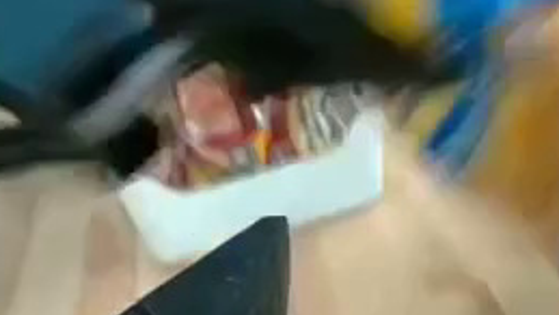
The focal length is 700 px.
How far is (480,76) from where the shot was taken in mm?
204

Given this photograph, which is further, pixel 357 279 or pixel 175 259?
pixel 175 259

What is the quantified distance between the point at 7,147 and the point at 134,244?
20.7 cm

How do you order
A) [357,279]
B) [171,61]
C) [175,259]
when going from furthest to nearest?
[175,259], [357,279], [171,61]

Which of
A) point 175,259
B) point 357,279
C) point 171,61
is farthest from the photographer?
point 175,259

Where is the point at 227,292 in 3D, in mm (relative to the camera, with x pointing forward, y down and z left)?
(80, 15, 5)

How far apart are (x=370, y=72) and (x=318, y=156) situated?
10.66 inches

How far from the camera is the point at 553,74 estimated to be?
0.191 m

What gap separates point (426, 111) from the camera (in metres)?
0.221

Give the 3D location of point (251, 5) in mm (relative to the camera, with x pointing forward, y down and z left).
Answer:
(220, -47, 8)

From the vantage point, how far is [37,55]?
155.1 cm

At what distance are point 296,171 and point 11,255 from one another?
0.774 feet

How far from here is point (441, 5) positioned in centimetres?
20.3

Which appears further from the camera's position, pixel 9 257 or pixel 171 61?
pixel 9 257

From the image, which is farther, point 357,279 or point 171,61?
point 357,279

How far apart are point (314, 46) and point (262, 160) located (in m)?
0.278

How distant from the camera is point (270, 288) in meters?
0.092

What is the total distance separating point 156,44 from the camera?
23.9cm

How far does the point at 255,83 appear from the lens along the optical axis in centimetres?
24.6

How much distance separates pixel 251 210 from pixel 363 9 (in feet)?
0.992

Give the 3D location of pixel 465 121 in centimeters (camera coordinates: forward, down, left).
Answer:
(21.3, -1.1, -5.8)

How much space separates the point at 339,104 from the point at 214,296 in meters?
0.457

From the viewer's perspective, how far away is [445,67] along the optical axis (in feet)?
0.685
